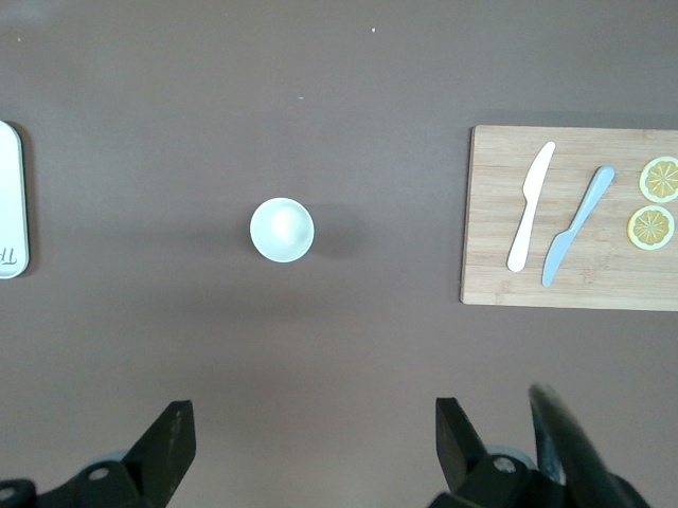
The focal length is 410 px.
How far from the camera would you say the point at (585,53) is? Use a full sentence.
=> From where the picture was taken, the point at (585,53) is about 20.5 inches away.
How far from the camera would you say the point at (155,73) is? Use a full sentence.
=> From where the picture was taken, the point at (155,73) is about 21.4 inches away.
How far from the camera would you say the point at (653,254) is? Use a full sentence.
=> From where the picture was taken, the point at (653,254) is about 21.3 inches away.
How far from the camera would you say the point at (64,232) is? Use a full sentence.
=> From where the picture was taken, the point at (64,232) is about 22.7 inches away.
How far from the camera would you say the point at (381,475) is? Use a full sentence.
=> From where the picture was taken, the point at (381,475) is about 24.1 inches away.
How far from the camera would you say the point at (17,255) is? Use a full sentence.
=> From where the picture was taken, the point at (17,255) is about 22.8 inches away.
